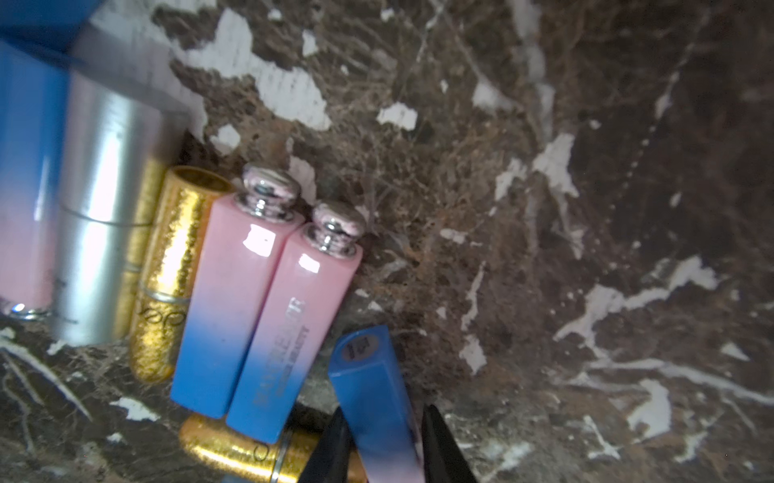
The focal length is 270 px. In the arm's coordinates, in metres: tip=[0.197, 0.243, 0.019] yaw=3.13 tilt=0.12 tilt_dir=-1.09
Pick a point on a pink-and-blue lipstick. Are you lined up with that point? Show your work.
Pink-and-blue lipstick: at (373, 389)
Spot straight below the gripper: (386, 396)
Error right in the picture ≈ -0.003 m
Error up in the picture ≈ 0.014 m
Picture right, in the arm's axes = (cos(yaw), sin(yaw)) = (cos(3.13), sin(3.13)) = (-1.000, 0.012)
Picture up, in the arm's axes = (-sin(yaw), cos(yaw)) = (-0.012, -1.000)
Move = error right · picture right + error up · picture up = -0.003 · (-1.000, 0.012) + 0.014 · (-0.012, -1.000) = (0.003, -0.014) m
Goal = tip + move = (0.197, 0.243) + (0.003, -0.014) = (0.200, 0.229) m
Length of the move = √(0.003² + (-0.014)²) = 0.014 m
Lined up (within 0.02 m)? 0.014 < 0.02, so yes
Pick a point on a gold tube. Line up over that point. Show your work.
Gold tube: at (234, 451)
Spot straight below the gripper: (386, 396)
Error right in the picture ≈ -0.057 m
Error up in the picture ≈ -0.024 m
Picture right, in the arm's axes = (cos(yaw), sin(yaw)) = (cos(3.13), sin(3.13)) = (-1.000, 0.012)
Picture up, in the arm's axes = (-sin(yaw), cos(yaw)) = (-0.012, -1.000)
Move = error right · picture right + error up · picture up = -0.057 · (-1.000, 0.012) + (-0.024) · (-0.012, -1.000) = (0.057, 0.023) m
Goal = tip + move = (0.197, 0.243) + (0.057, 0.023) = (0.254, 0.266) m
Length of the move = √(0.057² + 0.023²) = 0.061 m
Lined up already (within 0.02 m)? 0.061 ≥ 0.02, so no
